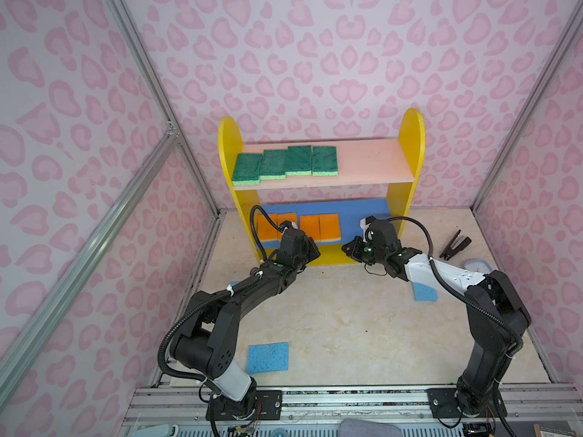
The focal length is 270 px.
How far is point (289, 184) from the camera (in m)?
0.730
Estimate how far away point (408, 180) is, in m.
0.748
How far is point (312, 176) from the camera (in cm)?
74.6
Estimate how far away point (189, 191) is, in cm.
107.4
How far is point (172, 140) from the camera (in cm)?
90.1
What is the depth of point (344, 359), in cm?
82.6
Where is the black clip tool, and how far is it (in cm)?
(449, 251), 105.0 cm
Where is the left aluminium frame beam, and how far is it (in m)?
(156, 159), 0.826 m
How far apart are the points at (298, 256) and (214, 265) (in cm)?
46.9
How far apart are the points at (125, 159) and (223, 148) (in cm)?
31.8
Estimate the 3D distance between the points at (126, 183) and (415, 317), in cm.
95.8
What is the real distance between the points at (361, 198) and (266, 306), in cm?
60.0
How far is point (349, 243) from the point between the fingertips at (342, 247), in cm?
4.2
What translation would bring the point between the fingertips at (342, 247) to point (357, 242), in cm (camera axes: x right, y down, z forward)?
3.9, -2.1, -10.2
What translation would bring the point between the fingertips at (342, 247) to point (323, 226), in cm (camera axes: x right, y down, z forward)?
-6.7, -7.2, 5.7
